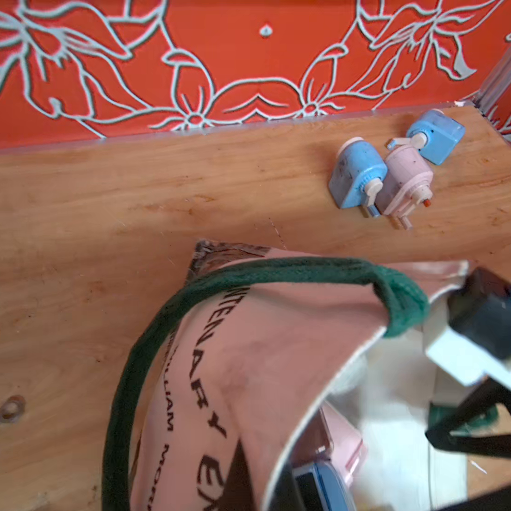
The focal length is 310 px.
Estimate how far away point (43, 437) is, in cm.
31.0
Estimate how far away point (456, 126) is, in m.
0.56
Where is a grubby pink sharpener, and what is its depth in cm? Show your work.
Location: (405, 191)
Endpoints: (387, 173), (429, 200)
Span in pixels = √((429 - 387)² + (200 - 173)²) = 50 px
True span ≈ 7.0 cm
Depth = focal length · true span / span in pixels = 310 · 7.0 / 50 = 43.4 cm
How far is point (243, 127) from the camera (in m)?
0.57
